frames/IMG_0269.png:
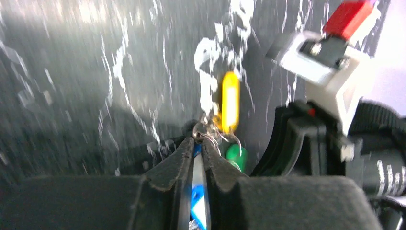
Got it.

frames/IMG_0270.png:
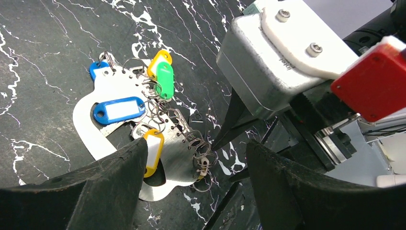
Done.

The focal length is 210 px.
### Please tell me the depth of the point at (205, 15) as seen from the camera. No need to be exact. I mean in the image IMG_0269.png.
roughly 13cm

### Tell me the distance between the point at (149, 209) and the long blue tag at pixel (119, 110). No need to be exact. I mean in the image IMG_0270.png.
roughly 10cm

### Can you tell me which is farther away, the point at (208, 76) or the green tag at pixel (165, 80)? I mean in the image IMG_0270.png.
the point at (208, 76)

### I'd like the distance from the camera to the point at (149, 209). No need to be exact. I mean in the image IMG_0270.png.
roughly 20cm

